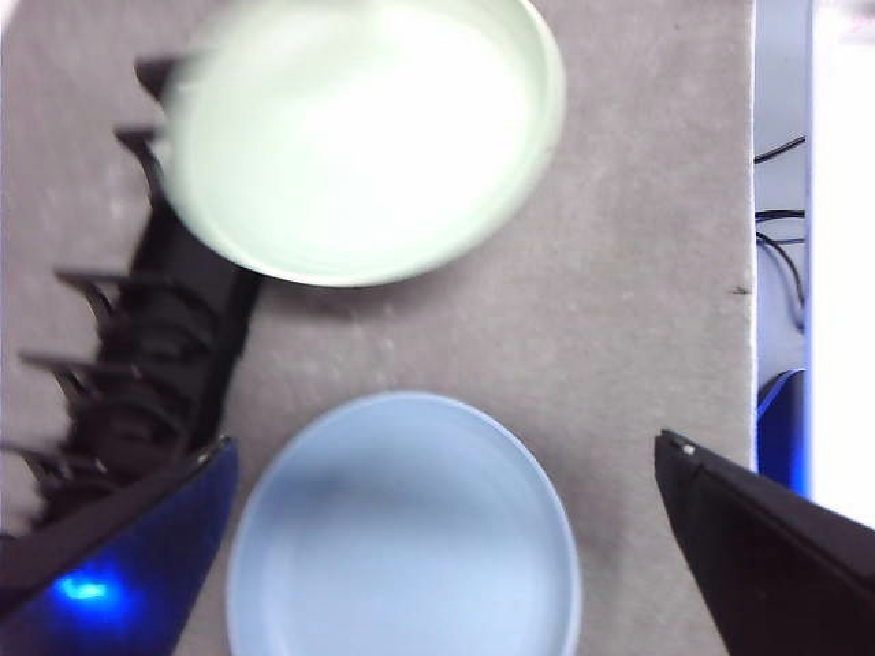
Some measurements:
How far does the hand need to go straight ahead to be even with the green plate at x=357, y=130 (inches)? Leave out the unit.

11.0

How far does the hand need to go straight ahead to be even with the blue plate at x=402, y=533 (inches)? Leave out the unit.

7.2

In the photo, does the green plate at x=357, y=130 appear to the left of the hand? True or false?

True.

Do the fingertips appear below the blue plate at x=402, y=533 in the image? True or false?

False.

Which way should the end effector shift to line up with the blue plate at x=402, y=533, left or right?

left

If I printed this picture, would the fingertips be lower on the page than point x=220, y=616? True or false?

False.

